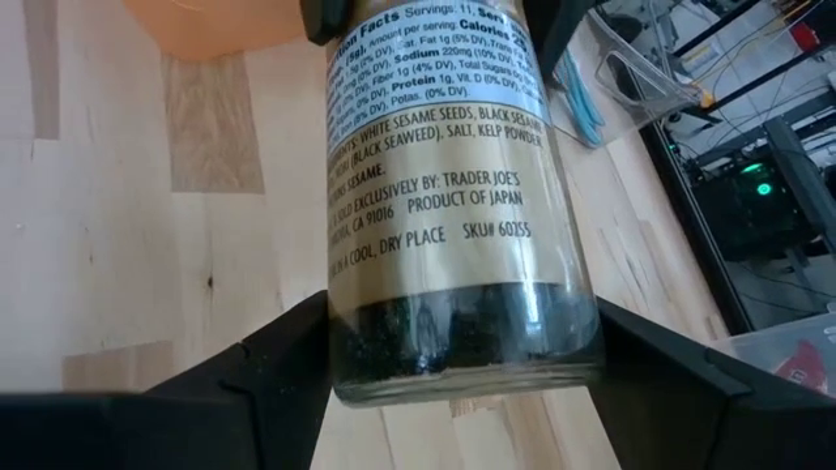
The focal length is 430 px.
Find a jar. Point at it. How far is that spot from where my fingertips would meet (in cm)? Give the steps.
Where the fingertips would meet: pixel (459, 310), depth ≈ 10.9 cm
Jar: pixel (463, 308), depth ≈ 7.1 cm
Forward = object depth - fingertip depth = 7.1 - 10.9 = -3.8 cm
Right of the fingertips ≈ -0.3 cm
Down from the fingertips ≈ -0.7 cm
Total distance = √(forward² + right² + down²) = √((-3.8)² + (-0.3)² + (-0.7)²) = 3.9 cm
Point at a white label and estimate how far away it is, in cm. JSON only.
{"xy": [436, 52], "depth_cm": 8.7}
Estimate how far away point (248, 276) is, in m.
0.221
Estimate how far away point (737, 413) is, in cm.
5.7
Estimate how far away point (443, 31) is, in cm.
8.9
